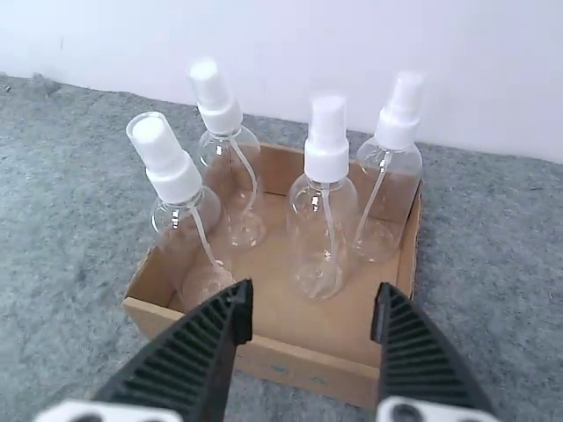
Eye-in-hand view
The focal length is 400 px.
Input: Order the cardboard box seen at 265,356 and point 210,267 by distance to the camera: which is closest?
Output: The cardboard box seen at 265,356 is closest.
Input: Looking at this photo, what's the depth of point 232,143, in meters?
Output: Roughly 0.251 meters from the viewpoint.
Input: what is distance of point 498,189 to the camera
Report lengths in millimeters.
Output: I'd estimate 340 millimeters.
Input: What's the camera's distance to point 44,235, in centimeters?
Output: Looks like 33.1 centimeters.
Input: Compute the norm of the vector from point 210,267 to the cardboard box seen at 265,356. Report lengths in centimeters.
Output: Estimated: 9.8 centimeters.
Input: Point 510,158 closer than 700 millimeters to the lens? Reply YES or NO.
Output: YES.
